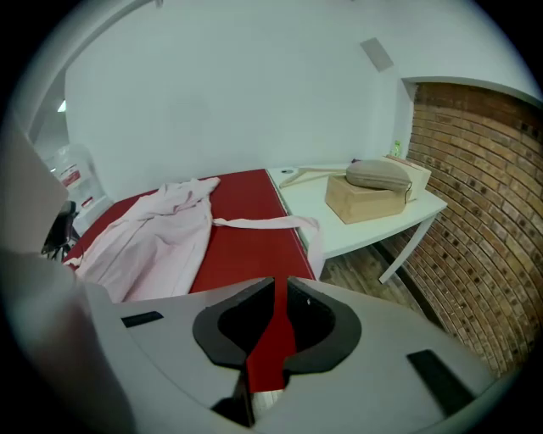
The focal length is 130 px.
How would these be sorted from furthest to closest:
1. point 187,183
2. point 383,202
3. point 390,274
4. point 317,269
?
point 390,274, point 187,183, point 383,202, point 317,269

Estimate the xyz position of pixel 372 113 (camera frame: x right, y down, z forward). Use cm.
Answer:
(65.0, -69.8, 60.6)

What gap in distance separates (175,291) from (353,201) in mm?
369

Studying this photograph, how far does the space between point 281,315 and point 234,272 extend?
103 mm

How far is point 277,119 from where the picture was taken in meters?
0.58

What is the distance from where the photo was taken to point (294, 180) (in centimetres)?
52.0

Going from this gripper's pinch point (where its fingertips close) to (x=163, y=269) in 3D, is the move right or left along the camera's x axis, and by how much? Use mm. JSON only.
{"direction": "left", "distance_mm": 209}

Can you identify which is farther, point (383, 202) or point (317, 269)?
point (383, 202)

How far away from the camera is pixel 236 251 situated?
0.789ft

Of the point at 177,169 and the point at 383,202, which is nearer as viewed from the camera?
the point at 383,202

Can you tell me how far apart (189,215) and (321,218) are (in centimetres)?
36.6

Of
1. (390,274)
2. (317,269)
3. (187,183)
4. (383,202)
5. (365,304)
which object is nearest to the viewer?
(365,304)

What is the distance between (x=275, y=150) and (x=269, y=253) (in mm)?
620

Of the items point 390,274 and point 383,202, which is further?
point 390,274

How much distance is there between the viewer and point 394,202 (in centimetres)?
26.3

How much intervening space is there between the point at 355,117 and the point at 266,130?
0.59 meters

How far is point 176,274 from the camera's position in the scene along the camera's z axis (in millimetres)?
180

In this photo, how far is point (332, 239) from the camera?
0.820 feet

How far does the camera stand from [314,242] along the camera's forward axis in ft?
0.81

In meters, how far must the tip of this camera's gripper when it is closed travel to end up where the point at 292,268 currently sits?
0.11

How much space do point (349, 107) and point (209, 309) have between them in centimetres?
101.3

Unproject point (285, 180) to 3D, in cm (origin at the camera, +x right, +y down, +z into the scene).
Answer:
(3.4, -14.3, 51.5)

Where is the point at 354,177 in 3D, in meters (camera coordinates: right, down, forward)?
(0.181, -0.090, 0.269)

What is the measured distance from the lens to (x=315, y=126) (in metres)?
0.63

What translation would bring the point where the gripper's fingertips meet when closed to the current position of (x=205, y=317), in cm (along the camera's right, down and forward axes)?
(-2.7, -0.4, -6.0)

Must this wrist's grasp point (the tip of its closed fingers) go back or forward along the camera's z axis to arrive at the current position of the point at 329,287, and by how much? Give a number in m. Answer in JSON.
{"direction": "back", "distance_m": 0.024}

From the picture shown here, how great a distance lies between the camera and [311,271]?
196mm
